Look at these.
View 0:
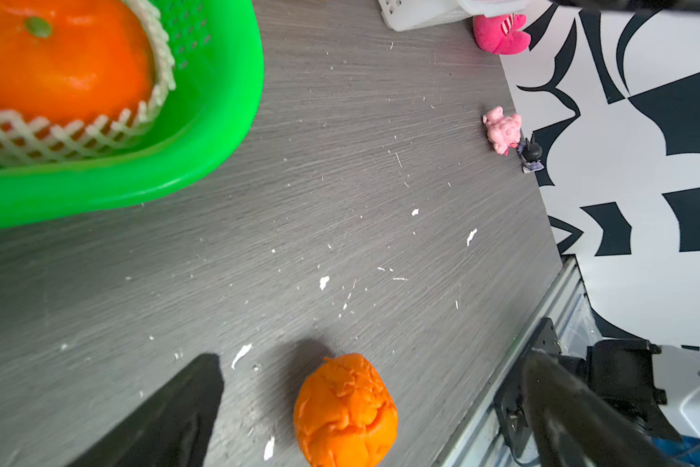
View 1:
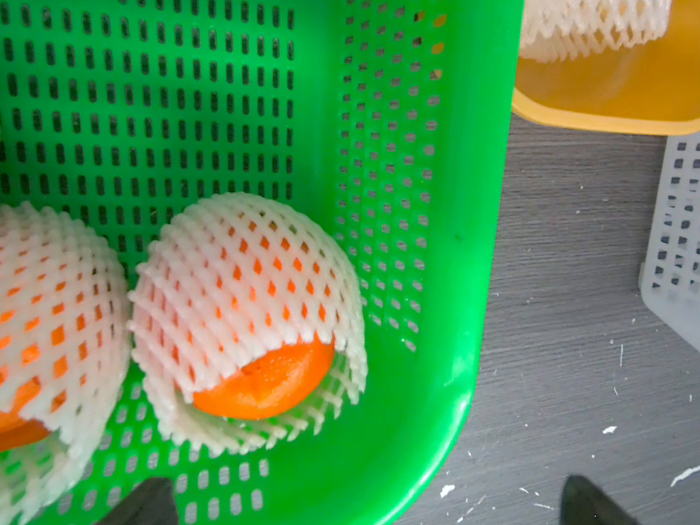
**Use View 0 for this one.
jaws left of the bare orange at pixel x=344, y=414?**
no

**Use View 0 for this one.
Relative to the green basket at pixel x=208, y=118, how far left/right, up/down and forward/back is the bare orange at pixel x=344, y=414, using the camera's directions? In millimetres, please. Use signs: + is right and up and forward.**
[52, -149, 55]

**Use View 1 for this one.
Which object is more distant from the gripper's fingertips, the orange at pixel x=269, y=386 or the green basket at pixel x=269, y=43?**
green basket

